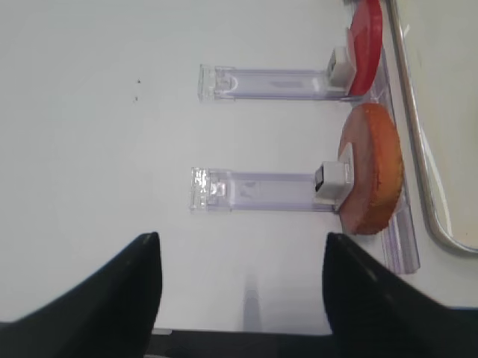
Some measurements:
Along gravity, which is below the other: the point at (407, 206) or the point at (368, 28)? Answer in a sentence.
Of the point at (407, 206) and the point at (368, 28), the point at (407, 206) is lower.
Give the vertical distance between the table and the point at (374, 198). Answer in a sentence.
Relative to the table, the height of the point at (374, 198) is 0.085 meters.
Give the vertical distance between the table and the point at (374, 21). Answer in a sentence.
The point at (374, 21) is 0.080 meters above the table.
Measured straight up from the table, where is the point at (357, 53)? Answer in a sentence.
The point at (357, 53) is 0.049 meters above the table.
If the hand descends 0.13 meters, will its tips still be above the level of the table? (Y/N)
Y
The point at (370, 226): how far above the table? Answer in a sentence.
Measured up from the table, the point at (370, 226) is at 0.059 meters.
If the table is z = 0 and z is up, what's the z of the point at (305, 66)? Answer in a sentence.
The point at (305, 66) is 0.000 meters above the table.
